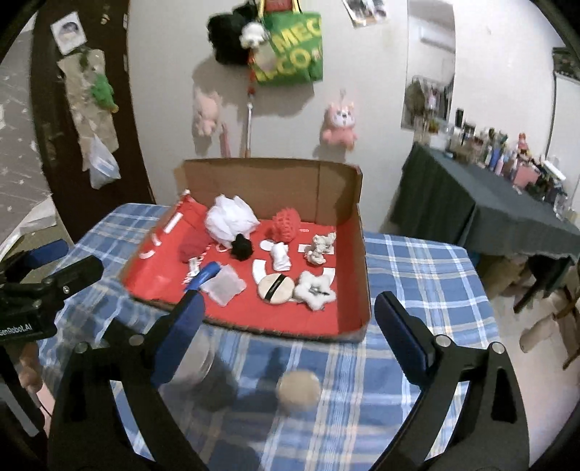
- Depth estimate for the cardboard box @ [341, 188], please. Give it in centimeters.
= 40.8
- Depth reading at pixel [394, 237]? Give it in centimeters.
= 43.6
- Estimate depth: the blue plaid tablecloth @ [417, 275]. Give it in centimeters.
= 34.9
- How far back is pixel [216, 150] relative to pixel [190, 297], as seen by the camera? Give it in centimeters.
= 120.3
- From where this photo was taken, how far away is pixel [394, 170]? Give it in centimeters.
= 116.9
